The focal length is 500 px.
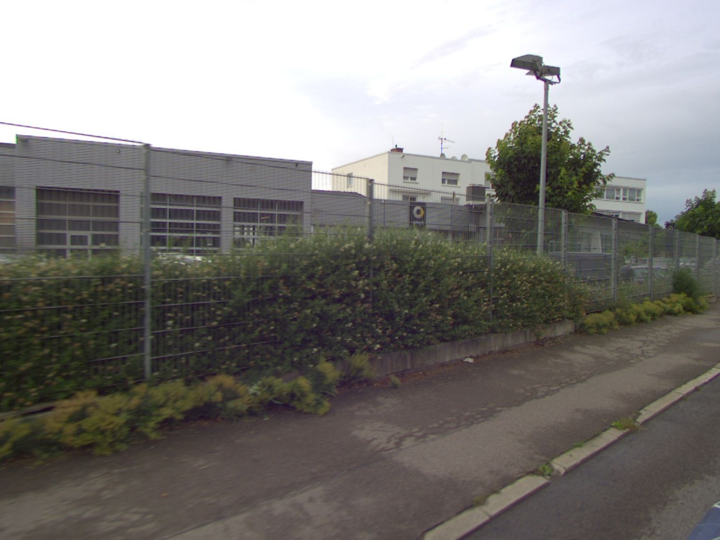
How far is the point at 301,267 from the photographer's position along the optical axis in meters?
5.10

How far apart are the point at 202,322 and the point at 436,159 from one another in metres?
47.1

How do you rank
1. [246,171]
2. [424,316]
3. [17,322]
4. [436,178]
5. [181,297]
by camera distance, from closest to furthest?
[17,322] → [181,297] → [424,316] → [246,171] → [436,178]

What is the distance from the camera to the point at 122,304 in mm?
3810

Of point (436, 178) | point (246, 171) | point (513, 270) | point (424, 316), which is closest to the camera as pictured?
point (424, 316)

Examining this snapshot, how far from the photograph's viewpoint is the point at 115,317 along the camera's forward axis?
3.70 meters

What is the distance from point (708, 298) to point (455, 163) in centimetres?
3670

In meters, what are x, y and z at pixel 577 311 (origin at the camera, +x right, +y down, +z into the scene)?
(3.90, 0.72, 9.37)

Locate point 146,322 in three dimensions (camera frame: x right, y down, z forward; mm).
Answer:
(-1699, 404, 3892)

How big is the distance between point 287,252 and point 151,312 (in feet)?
4.86

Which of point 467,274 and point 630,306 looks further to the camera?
point 630,306

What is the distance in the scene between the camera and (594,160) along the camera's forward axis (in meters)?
12.8

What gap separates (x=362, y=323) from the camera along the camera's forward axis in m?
5.46

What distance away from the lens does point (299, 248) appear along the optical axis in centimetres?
503

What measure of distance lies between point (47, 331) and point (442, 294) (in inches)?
172

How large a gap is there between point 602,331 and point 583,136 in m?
5.72

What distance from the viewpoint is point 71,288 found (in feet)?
11.6

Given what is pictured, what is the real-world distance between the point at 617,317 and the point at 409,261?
6.26m

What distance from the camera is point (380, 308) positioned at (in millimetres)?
5663

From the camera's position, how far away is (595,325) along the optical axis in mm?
9517

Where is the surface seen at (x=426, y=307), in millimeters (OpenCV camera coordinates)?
(802, 429, 6144)

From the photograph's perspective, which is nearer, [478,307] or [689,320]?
[478,307]

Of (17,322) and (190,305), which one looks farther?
(190,305)
